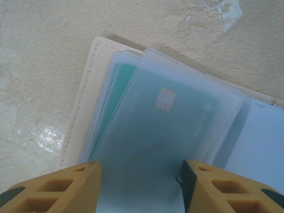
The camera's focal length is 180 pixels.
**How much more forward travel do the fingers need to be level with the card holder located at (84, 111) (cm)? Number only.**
2.1

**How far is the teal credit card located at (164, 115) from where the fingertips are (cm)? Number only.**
3.1

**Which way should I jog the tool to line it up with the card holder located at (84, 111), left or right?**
left

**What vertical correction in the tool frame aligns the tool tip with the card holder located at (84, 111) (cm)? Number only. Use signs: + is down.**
-2.3

